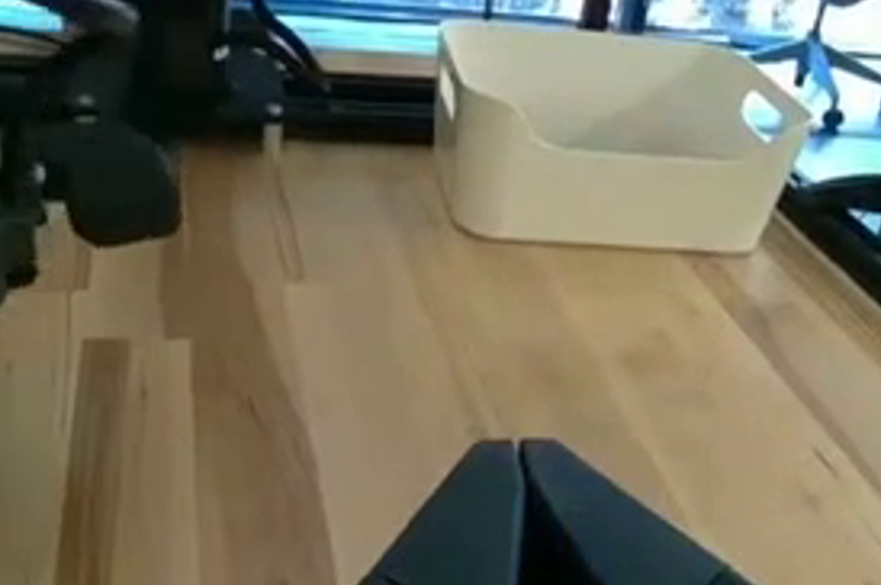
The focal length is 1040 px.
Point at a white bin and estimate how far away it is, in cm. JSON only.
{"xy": [660, 104], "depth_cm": 66.4}
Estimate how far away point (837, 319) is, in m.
0.536
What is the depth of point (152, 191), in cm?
29.5
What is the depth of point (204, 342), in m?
0.442
